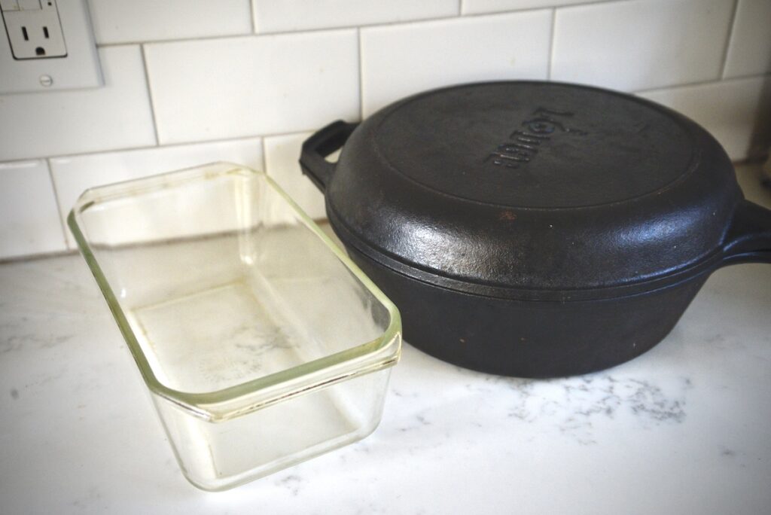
the subway tile seen at (252,84) real-world length - 14.5 centimeters
the glass loaf pan measured width - 15.3 centimeters
nearer of the subway tile seen at (252,84) and the cast iron lid - the cast iron lid
